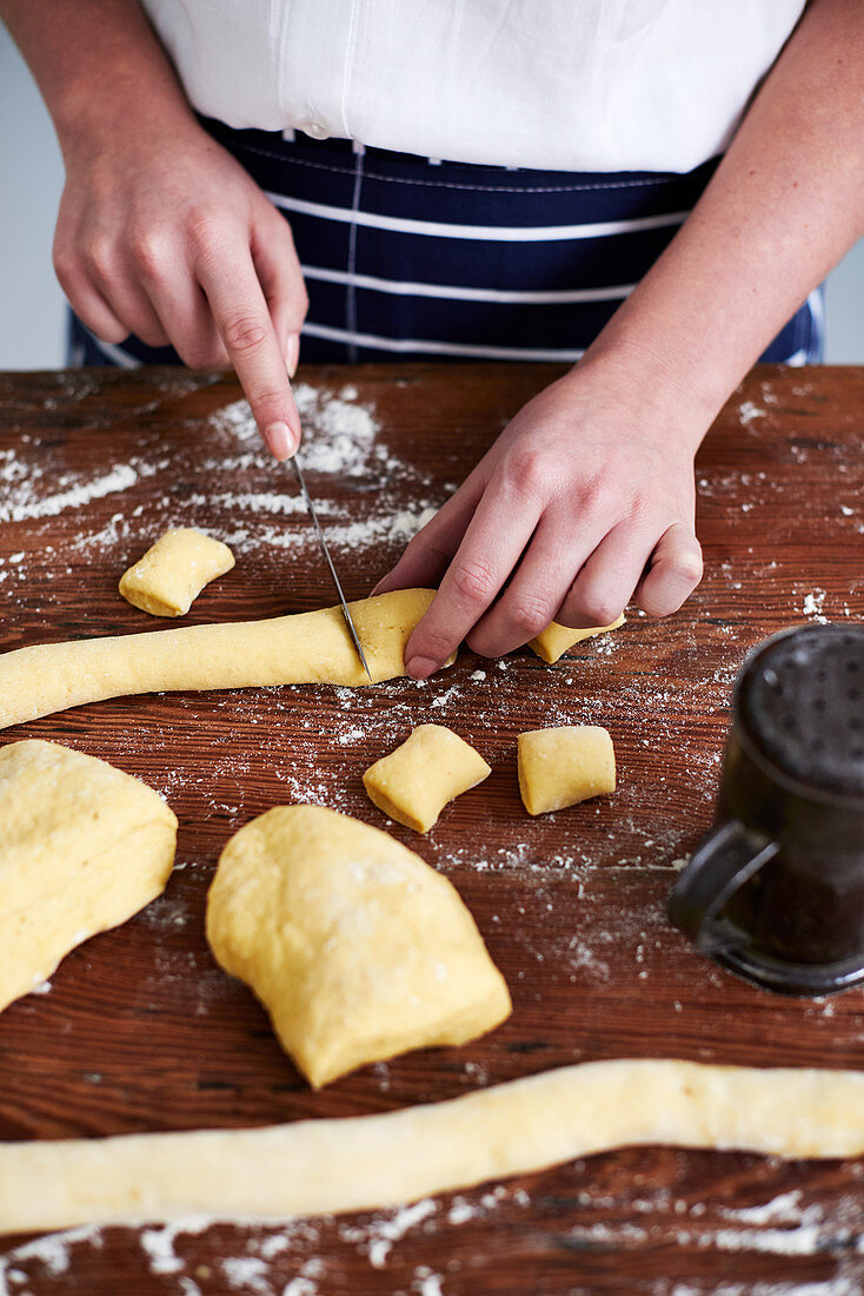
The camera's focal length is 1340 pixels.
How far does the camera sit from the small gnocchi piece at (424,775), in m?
Approximately 0.460 meters.
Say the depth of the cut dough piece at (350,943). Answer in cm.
Approximately 40.3 centimeters.
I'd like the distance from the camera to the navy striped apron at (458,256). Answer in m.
Approximately 0.597 meters.
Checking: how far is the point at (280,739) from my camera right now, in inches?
Approximately 19.4 inches.
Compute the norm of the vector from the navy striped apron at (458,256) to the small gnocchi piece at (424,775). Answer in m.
Approximately 0.258 meters.
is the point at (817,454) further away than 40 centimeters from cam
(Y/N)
Y.
